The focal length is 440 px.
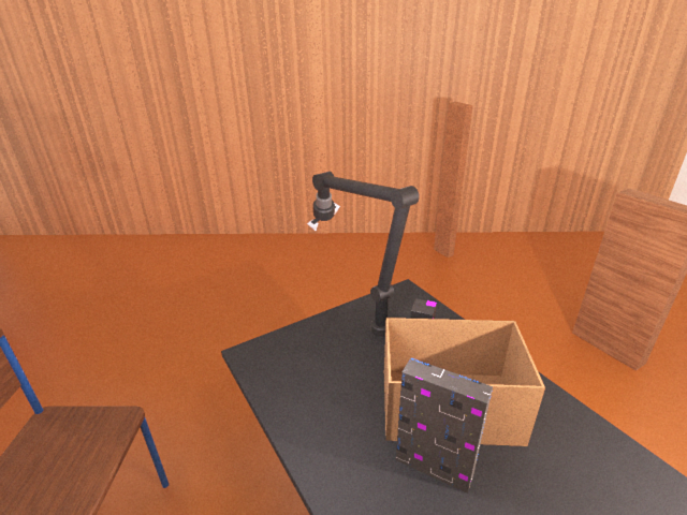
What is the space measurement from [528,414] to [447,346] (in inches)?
12.01

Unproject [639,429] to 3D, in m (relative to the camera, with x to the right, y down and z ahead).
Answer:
(1.407, 0.820, 2.072)

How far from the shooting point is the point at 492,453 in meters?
1.157

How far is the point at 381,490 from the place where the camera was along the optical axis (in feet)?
3.518

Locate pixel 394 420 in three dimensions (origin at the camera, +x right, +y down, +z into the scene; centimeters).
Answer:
(13.5, 43.0, 115.2)

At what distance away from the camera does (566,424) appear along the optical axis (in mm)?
1232

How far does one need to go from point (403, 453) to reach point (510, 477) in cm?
27.4

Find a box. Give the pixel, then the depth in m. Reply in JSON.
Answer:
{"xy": [441, 423], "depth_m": 0.996}

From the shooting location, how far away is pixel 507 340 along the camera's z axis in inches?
51.89

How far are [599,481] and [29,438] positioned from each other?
5.942ft

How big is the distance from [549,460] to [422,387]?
0.460 metres

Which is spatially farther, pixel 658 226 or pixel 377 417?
pixel 658 226

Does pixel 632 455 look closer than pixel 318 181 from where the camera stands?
Yes

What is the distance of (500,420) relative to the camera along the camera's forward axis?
1128 millimetres

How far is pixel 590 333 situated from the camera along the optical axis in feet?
8.415

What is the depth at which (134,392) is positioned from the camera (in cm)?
232.3

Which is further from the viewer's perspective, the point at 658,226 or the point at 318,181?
the point at 658,226

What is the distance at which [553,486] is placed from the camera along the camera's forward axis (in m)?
1.075
